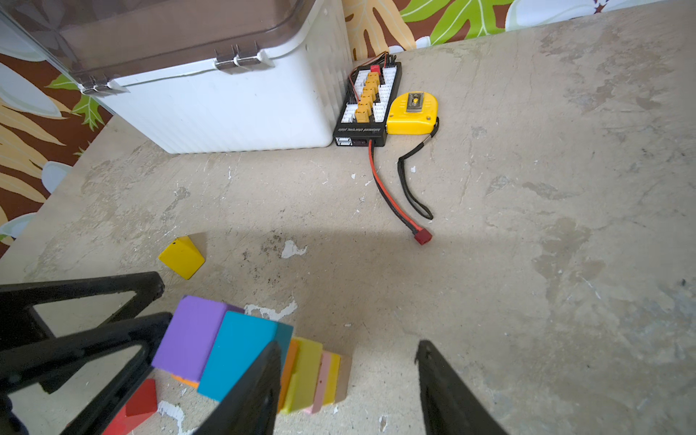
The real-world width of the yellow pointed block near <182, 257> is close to 4.1 centimetres.
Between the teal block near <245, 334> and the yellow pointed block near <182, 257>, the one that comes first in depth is the teal block.
